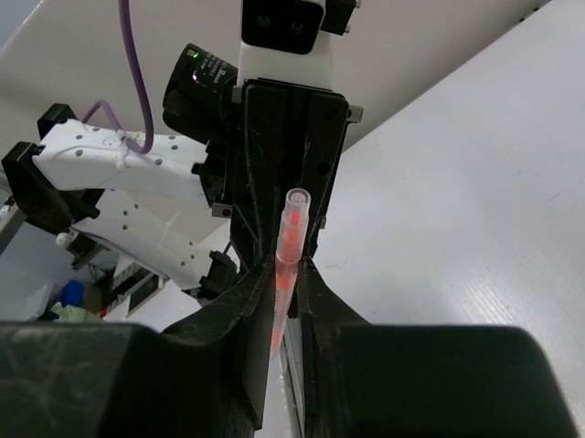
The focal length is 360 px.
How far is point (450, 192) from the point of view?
0.56 metres

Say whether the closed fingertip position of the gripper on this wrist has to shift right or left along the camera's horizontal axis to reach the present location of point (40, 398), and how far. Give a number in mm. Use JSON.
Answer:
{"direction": "left", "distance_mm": 16}

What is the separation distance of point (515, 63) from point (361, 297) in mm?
493

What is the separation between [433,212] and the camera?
1.814 ft

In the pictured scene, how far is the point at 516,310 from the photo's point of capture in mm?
404

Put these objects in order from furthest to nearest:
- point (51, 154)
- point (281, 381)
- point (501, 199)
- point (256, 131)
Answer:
1. point (281, 381)
2. point (501, 199)
3. point (51, 154)
4. point (256, 131)

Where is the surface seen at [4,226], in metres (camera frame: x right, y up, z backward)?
(-0.571, -0.020, -0.683)

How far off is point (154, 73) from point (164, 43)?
0.188 ft

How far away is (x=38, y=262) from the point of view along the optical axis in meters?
2.65

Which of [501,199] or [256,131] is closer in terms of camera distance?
[256,131]

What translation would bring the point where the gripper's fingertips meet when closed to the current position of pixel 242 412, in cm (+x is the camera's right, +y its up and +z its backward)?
(-0.7, -2.3, 7.3)

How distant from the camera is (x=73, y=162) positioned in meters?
0.37

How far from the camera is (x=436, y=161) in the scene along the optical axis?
0.61 metres

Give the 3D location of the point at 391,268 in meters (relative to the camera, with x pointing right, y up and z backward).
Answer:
(0.137, -0.079, -0.541)

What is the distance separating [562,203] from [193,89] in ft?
1.47

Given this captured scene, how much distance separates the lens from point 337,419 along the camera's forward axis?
0.110ft

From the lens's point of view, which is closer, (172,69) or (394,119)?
(172,69)

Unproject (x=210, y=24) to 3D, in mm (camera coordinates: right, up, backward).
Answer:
(-156, 334, -617)

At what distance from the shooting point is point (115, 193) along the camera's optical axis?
472mm

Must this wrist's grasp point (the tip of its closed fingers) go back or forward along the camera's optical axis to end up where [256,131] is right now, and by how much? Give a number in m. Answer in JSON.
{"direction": "forward", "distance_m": 0.050}

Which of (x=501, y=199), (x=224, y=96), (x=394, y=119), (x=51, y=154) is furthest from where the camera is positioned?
(x=394, y=119)

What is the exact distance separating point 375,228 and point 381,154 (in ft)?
0.58

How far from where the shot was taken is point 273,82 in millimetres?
197

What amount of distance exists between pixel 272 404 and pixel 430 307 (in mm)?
266

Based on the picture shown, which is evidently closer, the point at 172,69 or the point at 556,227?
the point at 556,227

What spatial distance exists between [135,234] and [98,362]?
50.2 centimetres

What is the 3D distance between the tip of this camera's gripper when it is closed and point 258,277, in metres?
0.04
